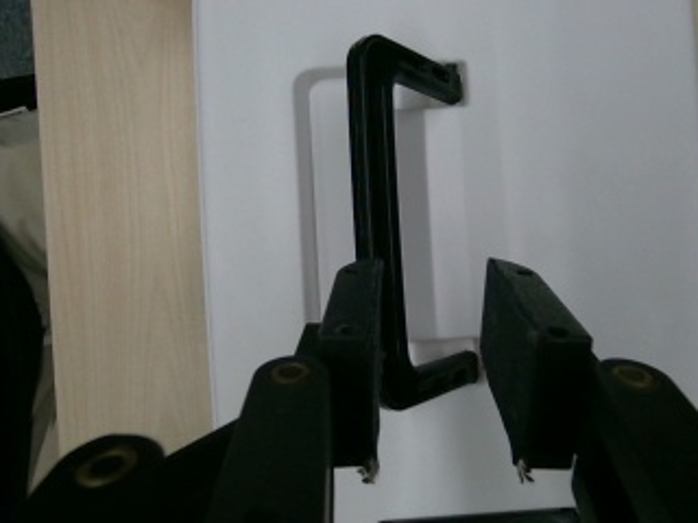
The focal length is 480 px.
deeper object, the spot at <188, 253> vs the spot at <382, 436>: The spot at <188, 253>.
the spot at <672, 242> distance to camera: 15.3 centimeters.
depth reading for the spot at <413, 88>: 14.9 centimeters.
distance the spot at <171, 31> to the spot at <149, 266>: 15.2 centimeters.
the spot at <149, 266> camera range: 31.3 centimeters.
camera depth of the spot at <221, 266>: 16.4 centimeters.
